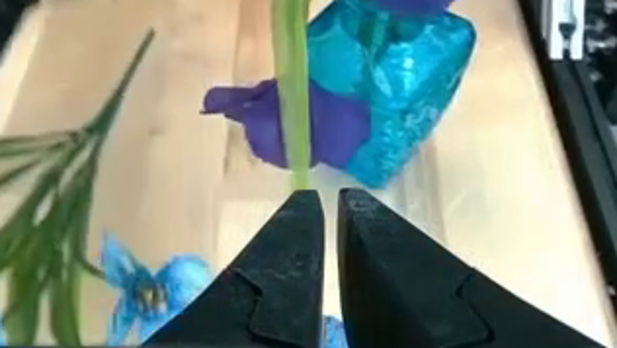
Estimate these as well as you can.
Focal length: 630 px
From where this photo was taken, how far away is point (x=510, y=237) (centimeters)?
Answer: 33.8 cm
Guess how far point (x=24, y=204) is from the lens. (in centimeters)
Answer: 34.4 cm
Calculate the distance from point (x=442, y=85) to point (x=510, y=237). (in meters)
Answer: 0.096 m
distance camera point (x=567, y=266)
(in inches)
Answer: 13.0 in
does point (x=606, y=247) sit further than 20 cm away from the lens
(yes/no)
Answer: Yes
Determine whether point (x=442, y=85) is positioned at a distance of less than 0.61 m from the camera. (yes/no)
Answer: Yes
